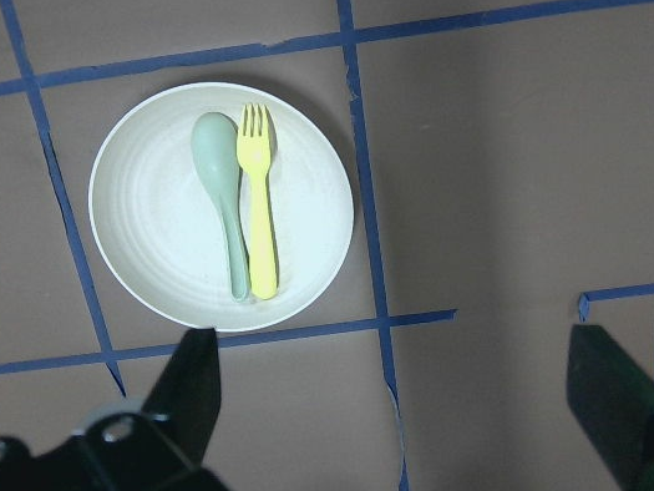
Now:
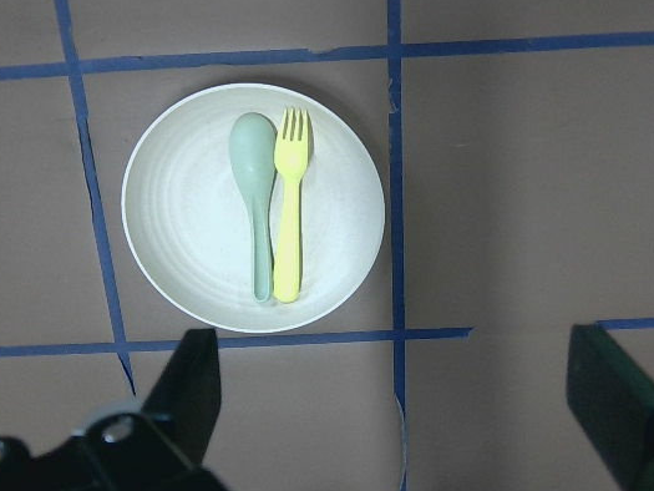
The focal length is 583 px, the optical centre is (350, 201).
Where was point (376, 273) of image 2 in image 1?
[354, 262]
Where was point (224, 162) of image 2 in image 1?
[189, 164]
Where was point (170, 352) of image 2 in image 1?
[160, 356]
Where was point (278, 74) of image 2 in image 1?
[233, 71]
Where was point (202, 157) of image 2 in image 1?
[167, 161]
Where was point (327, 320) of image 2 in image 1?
[308, 314]
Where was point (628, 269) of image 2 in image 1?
[609, 238]
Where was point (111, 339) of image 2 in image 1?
[98, 349]
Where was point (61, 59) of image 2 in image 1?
[17, 75]
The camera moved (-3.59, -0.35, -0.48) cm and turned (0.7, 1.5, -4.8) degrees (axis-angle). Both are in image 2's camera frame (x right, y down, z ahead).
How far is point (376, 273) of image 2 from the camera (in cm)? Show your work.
In image 1: (354, 262)
Lens distortion: small
Without the rotation = (354, 262) rotated by (-0.7, -1.5, 4.8) degrees = (333, 269)
Disparity in x = 333 - 376 = -43 px
Pixels from centre = 333 - 350 = -17 px
Depth = (focal length * move right - pixels from centre * move ahead) / disparity = (583 * (-3.59) - (-17) * (-0.48)) / (-43) = (-2092.97 - 8.16) / (-43) = -2101.13 / (-43) = 48.9 cm
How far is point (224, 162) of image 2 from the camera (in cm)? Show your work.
In image 1: (189, 164)
Lens distortion: small
Without the rotation = (189, 164) rotated by (-0.7, -1.5, 4.8) degrees = (176, 157)
Disparity in x = 176 - 224 = -48 px
Pixels from centre = 176 - 350 = -174 px
Depth = (focal length * move right - pixels from centre * move ahead) / disparity = (583 * (-3.59) - (-174) * (-0.48)) / (-48) = (-2092.97 - 83.52) / (-48) = -2176.49 / (-48) = 45.3 cm
